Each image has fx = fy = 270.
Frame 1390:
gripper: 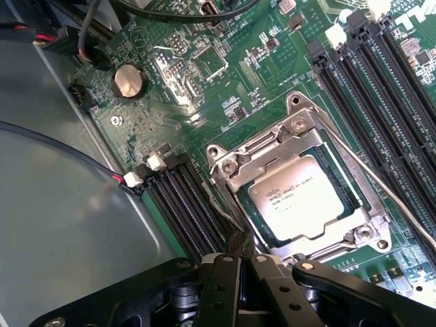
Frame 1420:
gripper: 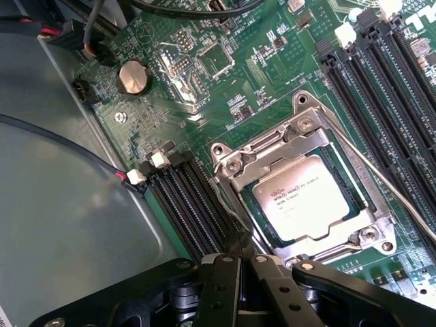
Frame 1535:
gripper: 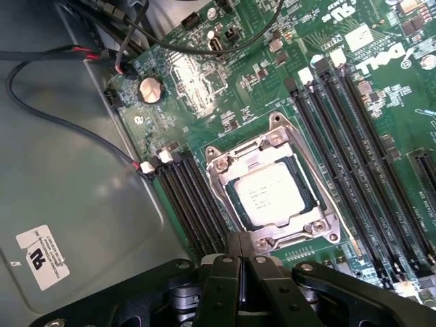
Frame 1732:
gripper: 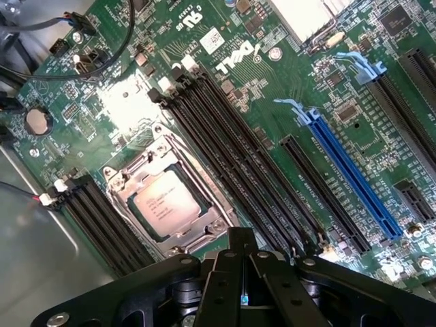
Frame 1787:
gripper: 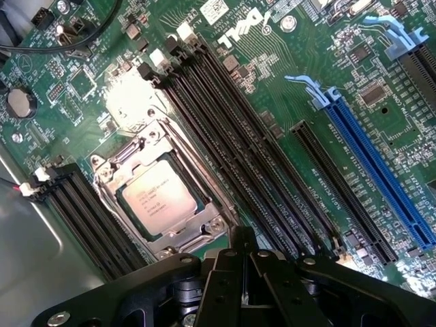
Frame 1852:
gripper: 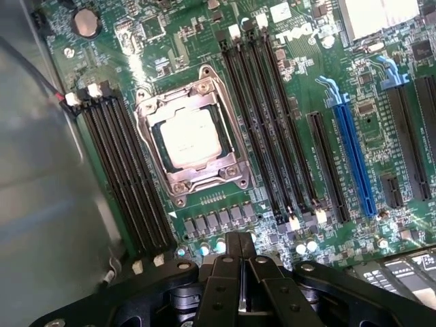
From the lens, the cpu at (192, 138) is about 0.212 meters away.
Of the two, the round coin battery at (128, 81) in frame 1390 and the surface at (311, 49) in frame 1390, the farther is the round coin battery at (128, 81) in frame 1390.
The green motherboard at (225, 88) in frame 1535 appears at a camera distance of 0.199 meters.
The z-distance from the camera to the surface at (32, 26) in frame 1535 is 0.195 meters.
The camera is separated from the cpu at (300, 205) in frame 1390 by 0.150 meters.
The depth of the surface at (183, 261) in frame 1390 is 0.105 meters.
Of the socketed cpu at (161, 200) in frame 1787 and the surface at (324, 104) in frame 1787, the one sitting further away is the socketed cpu at (161, 200) in frame 1787.
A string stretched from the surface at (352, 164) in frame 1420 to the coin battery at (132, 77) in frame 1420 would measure 0.138 meters.
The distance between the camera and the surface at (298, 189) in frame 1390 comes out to 0.149 meters.
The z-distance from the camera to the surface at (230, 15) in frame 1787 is 0.146 meters.
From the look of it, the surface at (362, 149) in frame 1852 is 0.208 meters from the camera.
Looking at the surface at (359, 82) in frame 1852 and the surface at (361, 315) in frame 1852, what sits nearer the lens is the surface at (361, 315) in frame 1852.
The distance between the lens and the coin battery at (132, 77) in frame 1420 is 0.166 meters.
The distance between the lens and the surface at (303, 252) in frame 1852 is 0.217 meters.
